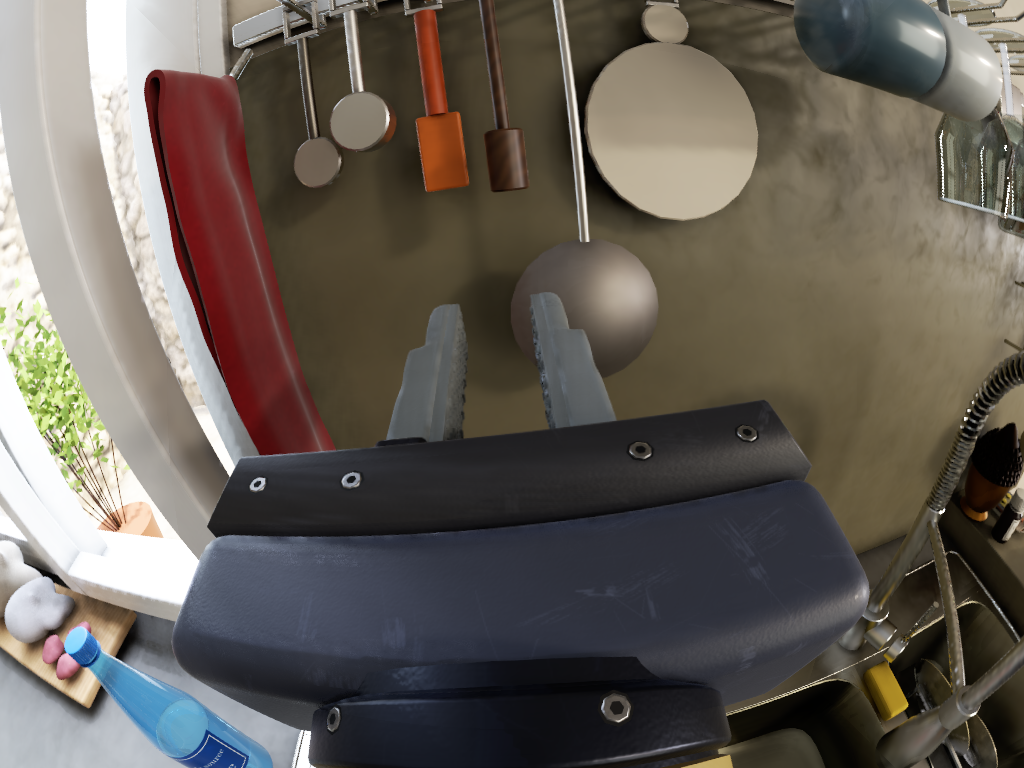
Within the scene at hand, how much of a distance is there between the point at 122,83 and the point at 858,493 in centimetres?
498.9

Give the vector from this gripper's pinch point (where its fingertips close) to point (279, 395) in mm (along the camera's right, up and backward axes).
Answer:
(-150, -31, -104)

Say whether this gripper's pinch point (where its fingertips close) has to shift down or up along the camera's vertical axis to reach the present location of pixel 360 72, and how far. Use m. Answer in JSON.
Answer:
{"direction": "up", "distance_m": 0.155}

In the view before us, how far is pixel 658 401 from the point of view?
14.96 inches

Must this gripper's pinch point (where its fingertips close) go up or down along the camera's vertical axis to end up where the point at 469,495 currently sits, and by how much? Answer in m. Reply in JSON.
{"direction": "down", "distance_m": 0.041}

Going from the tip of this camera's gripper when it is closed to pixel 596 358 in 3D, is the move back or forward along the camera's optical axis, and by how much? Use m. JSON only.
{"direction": "forward", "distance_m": 0.116}

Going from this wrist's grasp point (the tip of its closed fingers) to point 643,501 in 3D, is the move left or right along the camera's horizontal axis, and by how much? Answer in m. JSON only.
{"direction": "right", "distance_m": 0.025}

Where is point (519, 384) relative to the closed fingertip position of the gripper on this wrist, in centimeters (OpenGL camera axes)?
(1.2, -2.3, -20.7)

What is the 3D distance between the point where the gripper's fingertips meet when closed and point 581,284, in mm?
111

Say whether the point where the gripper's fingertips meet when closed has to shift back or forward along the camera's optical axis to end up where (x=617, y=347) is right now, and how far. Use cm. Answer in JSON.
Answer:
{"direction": "forward", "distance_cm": 11.3}

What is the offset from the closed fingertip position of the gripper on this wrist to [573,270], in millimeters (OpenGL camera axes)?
(42, 45, -93)

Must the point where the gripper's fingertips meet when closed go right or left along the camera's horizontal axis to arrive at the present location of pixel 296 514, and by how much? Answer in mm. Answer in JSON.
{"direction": "left", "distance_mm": 32}

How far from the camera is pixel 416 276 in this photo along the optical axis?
324 millimetres

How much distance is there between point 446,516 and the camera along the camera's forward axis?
6.5cm

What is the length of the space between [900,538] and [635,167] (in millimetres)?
764

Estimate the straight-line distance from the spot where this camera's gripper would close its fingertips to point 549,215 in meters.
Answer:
0.178

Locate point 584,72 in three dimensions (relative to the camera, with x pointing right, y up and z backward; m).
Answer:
(0.052, 0.222, -0.256)

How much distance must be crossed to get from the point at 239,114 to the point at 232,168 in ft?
0.127

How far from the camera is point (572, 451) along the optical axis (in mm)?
74

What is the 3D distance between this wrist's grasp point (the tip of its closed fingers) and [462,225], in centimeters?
17.6
